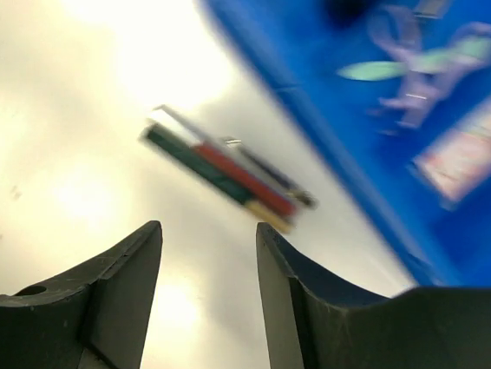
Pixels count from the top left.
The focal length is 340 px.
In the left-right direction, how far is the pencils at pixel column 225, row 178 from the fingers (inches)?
0.3 inches right
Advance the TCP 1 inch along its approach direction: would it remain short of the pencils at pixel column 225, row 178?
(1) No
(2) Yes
(2) Yes
